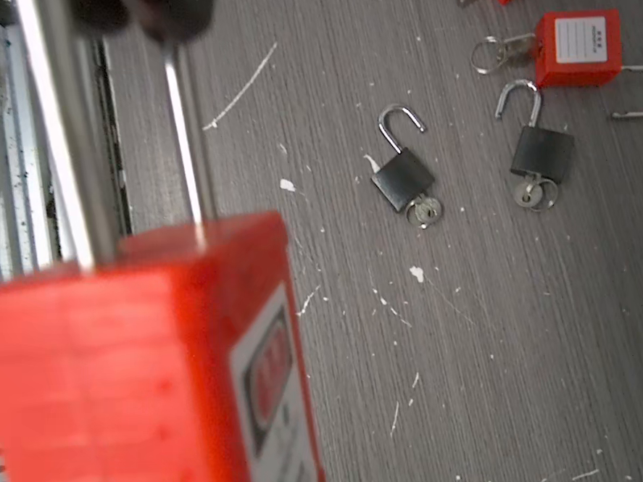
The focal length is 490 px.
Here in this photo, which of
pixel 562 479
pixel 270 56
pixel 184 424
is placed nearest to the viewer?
pixel 184 424

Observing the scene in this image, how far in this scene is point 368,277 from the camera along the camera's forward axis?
328 mm

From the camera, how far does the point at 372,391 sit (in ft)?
1.04

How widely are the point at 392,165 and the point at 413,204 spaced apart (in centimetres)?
2.8

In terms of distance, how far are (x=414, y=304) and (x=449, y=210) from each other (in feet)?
0.21

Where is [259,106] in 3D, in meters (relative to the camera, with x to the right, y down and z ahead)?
(-0.045, -0.089, 0.354)

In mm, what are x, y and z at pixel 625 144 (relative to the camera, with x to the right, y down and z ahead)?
(197, -58, 323)

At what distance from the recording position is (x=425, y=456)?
307 millimetres

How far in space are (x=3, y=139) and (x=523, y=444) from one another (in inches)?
16.36

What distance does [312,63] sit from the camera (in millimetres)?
355

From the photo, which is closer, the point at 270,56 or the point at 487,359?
the point at 487,359

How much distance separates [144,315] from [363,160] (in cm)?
31.3

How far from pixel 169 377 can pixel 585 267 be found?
1.089 feet

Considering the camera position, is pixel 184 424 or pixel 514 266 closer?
pixel 184 424

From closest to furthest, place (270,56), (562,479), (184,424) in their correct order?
1. (184,424)
2. (562,479)
3. (270,56)

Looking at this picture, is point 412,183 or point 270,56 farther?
point 270,56

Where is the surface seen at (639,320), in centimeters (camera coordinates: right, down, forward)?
(19.9, 4.8, 30.7)

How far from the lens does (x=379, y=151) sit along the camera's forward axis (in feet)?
1.12

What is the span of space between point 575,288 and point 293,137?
20.9 cm

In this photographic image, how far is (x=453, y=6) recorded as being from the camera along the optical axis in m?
0.35

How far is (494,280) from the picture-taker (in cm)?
31.9

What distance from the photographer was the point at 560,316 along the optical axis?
0.31 meters

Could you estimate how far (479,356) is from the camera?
12.31 inches
